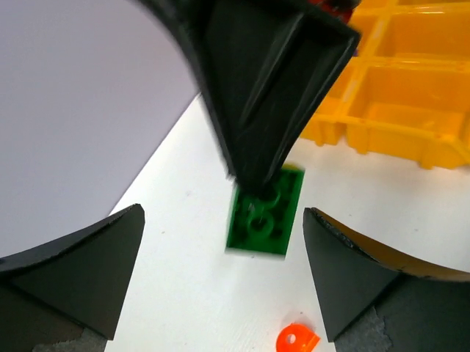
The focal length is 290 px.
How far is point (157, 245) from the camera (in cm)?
50.5
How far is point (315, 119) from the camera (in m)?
0.42
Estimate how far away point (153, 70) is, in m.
0.57
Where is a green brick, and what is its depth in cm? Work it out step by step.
Pixel: (264, 213)
Endpoints: (232, 203), (295, 212)
Size in pixels = sqrt((295 - 232)^2 + (212 - 203)^2) = 64 px
Actual size: about 3.2 cm
Distance from the camera = focal length * actual size / size in pixels = 290 * 3.2 / 64 = 14.5 cm
